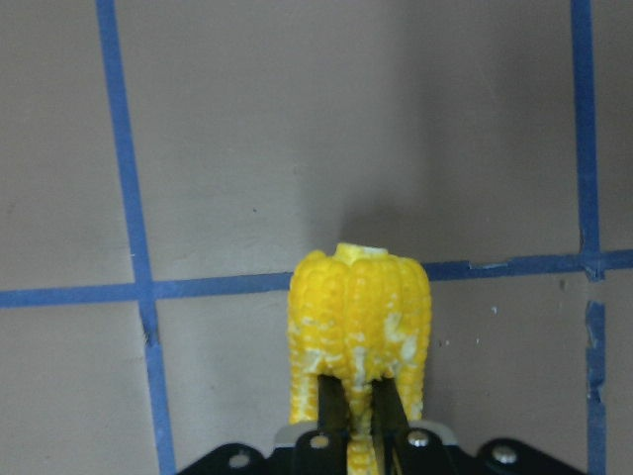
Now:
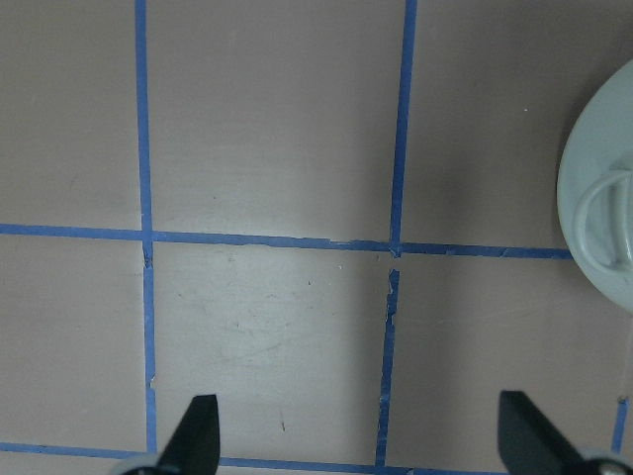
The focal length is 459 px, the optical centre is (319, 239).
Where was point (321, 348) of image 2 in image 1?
hidden
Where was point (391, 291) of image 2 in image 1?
[593, 343]
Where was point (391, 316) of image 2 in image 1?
[596, 388]
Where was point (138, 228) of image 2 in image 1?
[129, 279]
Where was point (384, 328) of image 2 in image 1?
[584, 410]
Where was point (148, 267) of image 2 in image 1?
[153, 345]
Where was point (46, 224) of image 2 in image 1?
out of view
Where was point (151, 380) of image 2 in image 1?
out of view
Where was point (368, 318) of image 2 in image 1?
[554, 395]
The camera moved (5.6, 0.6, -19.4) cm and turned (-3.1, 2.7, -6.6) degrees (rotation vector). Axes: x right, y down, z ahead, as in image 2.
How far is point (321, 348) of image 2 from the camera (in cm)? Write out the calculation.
Same point in image 1: hidden, so can't triangulate
Estimated depth ≈ 45.7 cm
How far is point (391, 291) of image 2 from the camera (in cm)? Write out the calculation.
Same point in image 1: (593, 343)
Lens distortion: small
With the camera's turn undone = (593, 343) rotated by (3.1, -2.7, 6.6) degrees = (550, 343)
Disparity in x = 550 - 391 = 159 px
Pixels from centre = 550 - 319 = 231 px
Depth = (focal length * move right - pixels from centre * move ahead) / disparity = (459 * 5.6 - 231 * (-19.4)) / 159 = (2570.4 - (-4481.4)) / 159 = 7051.8 / 159 = 44.4 cm
